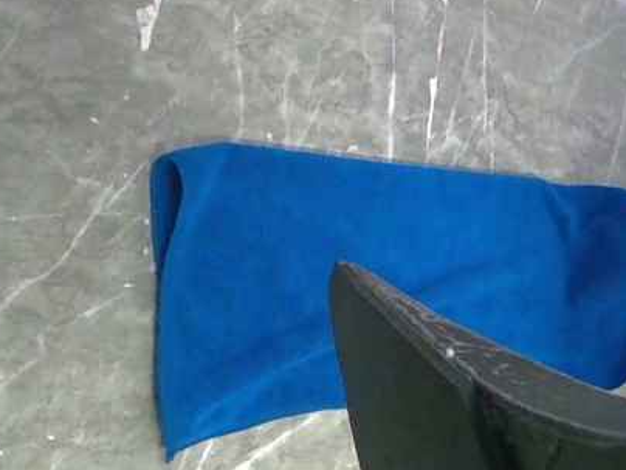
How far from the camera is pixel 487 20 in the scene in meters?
0.542

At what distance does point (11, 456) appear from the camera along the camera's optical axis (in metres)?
0.304

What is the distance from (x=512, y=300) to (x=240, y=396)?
0.809 feet

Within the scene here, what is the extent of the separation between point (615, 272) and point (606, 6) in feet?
0.828

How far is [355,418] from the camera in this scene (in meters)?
0.134

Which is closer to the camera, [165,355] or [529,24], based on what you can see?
[165,355]

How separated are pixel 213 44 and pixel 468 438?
334mm

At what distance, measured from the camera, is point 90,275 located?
331 mm

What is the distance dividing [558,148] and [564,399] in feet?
1.801

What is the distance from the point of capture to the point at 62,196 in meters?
0.322

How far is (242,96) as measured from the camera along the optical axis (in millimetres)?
393

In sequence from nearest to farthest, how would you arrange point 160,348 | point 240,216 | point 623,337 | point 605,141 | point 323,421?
point 160,348 < point 240,216 < point 323,421 < point 623,337 < point 605,141

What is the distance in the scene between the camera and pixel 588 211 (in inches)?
23.02

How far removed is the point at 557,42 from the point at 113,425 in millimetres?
480

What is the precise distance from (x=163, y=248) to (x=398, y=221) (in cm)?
17.7

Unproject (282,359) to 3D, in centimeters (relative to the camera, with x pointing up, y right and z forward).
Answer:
(-7.1, -1.9, 39.3)

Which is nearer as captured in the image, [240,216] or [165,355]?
[165,355]

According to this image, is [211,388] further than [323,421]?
No

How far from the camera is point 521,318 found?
0.544m

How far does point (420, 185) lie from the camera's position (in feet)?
1.590

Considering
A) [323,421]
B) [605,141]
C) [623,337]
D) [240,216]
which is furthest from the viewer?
[605,141]

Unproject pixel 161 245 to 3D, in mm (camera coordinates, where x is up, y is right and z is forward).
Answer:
(-6, -82, 355)

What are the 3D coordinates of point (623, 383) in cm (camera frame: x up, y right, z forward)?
(-11.5, 23.8, 58.5)
